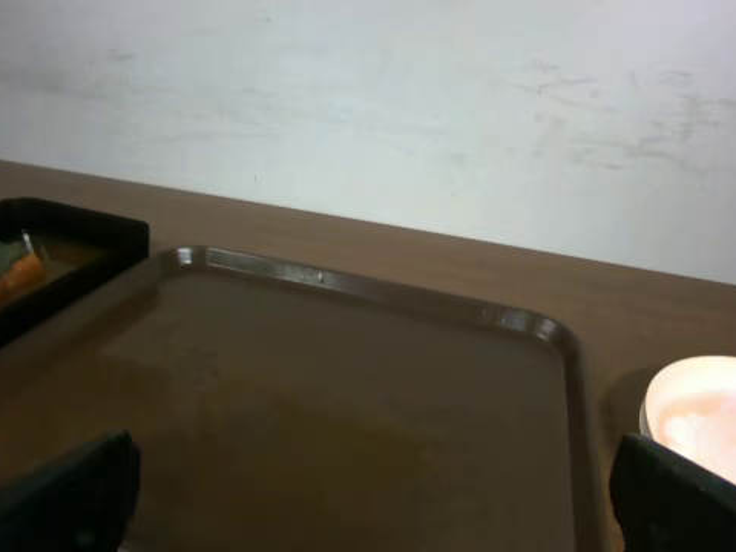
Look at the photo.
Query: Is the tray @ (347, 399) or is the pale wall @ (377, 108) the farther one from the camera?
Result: The pale wall
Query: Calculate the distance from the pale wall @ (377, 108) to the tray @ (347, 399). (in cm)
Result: Approximately 38 centimeters
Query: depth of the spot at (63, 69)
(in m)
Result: Approximately 0.69 meters
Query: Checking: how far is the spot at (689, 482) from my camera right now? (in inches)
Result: Approximately 3 inches
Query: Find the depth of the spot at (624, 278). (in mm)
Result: Approximately 555 millimeters
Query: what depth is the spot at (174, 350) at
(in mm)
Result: Approximately 393 millimeters
